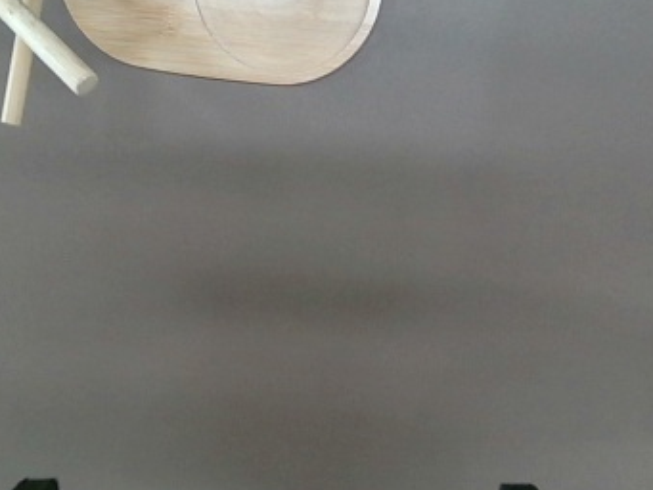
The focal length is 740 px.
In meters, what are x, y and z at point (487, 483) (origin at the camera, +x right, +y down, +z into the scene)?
(0.132, 0.195, 0.614)

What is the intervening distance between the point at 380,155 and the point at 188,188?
14.1cm

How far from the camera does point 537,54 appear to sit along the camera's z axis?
1.677 feet

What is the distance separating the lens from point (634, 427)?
23.61 inches

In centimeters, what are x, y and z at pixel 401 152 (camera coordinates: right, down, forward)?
(5.4, -6.7, 53.1)

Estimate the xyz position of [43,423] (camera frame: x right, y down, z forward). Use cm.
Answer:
(-22.6, 14.2, 59.6)

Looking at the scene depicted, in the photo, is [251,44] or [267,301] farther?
[267,301]

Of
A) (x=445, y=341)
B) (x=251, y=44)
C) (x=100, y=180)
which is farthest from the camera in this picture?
(x=445, y=341)

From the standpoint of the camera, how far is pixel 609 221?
54.8cm

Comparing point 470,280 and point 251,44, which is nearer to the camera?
point 251,44

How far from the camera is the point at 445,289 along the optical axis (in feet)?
1.85

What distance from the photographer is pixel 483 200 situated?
543 millimetres

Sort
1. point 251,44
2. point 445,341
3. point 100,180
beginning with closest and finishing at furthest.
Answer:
1. point 251,44
2. point 100,180
3. point 445,341

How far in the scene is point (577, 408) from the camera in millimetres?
594

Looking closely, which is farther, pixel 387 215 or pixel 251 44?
pixel 387 215

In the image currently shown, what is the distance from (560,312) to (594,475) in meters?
0.15

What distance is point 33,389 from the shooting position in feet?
1.93

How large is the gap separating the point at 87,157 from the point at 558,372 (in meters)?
0.39

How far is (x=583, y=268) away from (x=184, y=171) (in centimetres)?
30.5

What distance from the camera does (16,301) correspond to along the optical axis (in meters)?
0.56

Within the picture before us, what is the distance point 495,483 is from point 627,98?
32.2 cm

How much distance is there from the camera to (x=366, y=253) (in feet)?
1.82

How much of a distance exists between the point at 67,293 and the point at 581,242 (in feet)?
1.27
